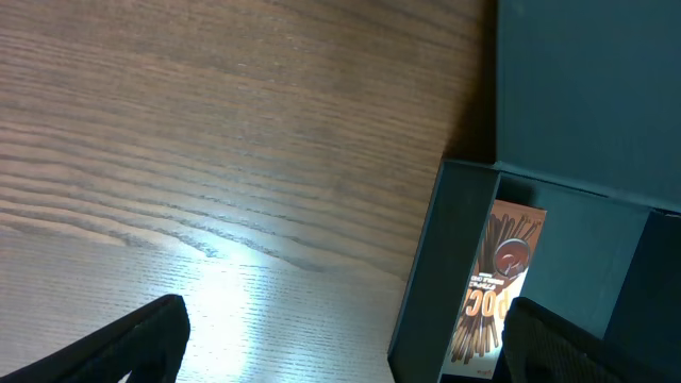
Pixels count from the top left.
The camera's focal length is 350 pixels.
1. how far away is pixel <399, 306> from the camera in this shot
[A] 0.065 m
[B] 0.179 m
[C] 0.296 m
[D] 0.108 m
[C]
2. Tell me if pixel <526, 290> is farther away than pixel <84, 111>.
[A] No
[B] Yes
[B]
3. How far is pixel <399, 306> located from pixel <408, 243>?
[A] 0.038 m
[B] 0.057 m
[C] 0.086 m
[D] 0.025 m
[B]
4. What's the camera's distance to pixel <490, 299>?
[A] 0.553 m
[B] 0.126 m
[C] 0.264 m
[C]
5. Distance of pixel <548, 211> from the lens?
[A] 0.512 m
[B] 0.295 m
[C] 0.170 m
[B]
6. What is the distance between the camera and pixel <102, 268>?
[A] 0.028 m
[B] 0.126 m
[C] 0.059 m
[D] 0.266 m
[D]
